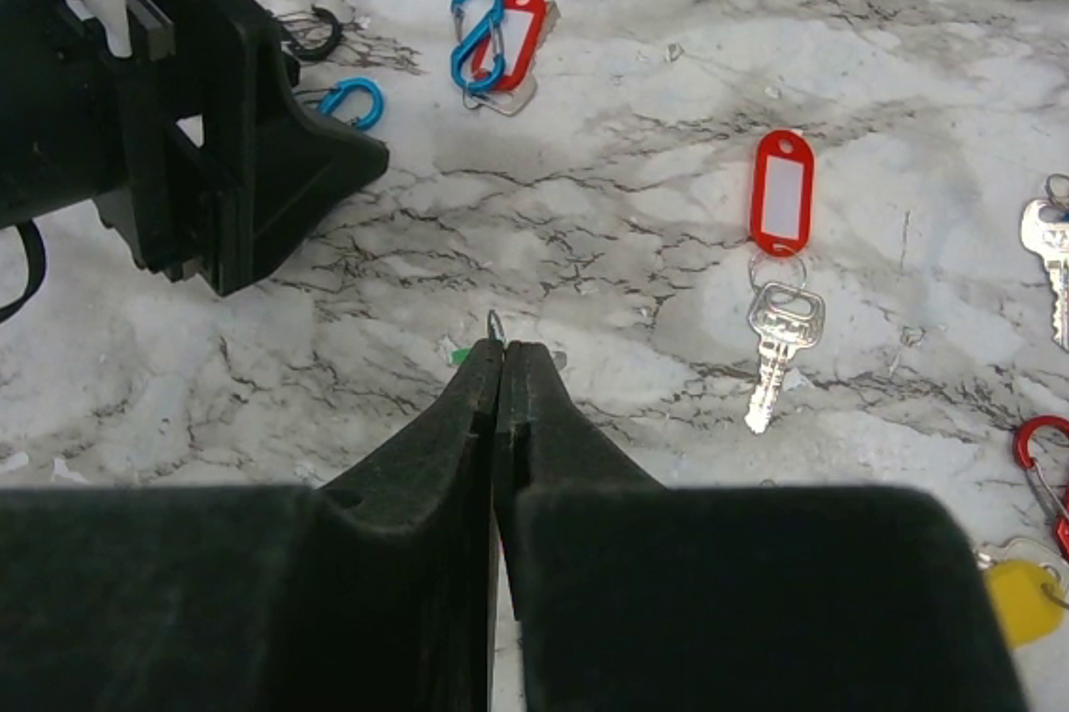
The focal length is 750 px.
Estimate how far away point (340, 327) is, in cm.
28.3
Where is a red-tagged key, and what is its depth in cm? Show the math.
Pixel: (784, 178)
Edge pixels: (777, 256), (787, 131)
Span in pixels = √((787 - 777)² + (256 - 131)²) = 125 px
True span ≈ 4.7 cm
Distance = focal length × true span / span in pixels = 750 × 4.7 / 125 = 28.2 cm
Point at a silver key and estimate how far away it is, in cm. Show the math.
Pixel: (1064, 244)
Edge pixels: (1064, 201), (1064, 348)
Span in pixels = 348 - 201 = 147 px
True span ≈ 5.1 cm
Distance = focal length × true span / span in pixels = 750 × 5.1 / 147 = 26.0 cm
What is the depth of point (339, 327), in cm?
28.4
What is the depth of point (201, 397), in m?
0.284
